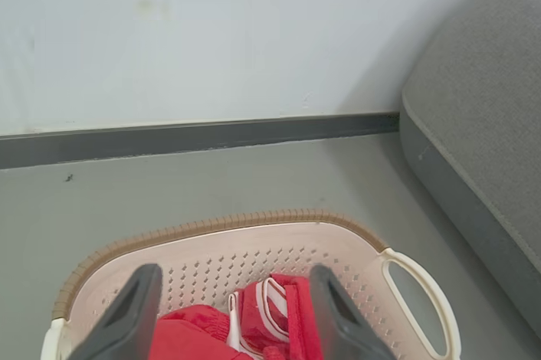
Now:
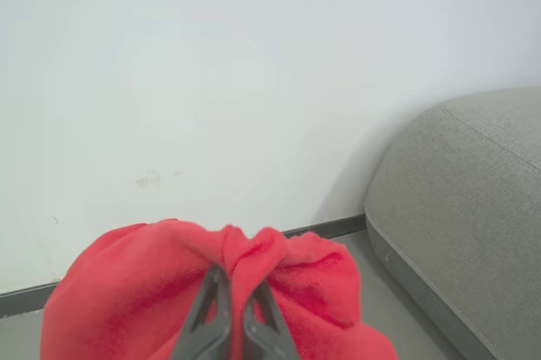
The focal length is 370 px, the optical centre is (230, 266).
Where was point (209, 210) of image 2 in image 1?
[221, 70]
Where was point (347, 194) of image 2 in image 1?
[381, 85]
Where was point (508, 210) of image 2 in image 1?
out of view
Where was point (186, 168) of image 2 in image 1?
out of view
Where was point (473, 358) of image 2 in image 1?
[506, 273]
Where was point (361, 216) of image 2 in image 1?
[393, 112]
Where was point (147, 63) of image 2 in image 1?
out of view
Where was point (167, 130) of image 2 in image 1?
out of view
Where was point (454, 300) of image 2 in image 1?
[500, 204]
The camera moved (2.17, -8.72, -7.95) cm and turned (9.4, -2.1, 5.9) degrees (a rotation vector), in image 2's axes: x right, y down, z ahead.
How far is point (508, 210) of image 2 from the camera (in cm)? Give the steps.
Match in image 1: out of view, so can't triangulate
Depth by eye ≈ 43.6 cm
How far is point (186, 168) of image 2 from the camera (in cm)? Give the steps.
Match in image 1: out of view, so can't triangulate
Depth by eye ≈ 51.5 cm
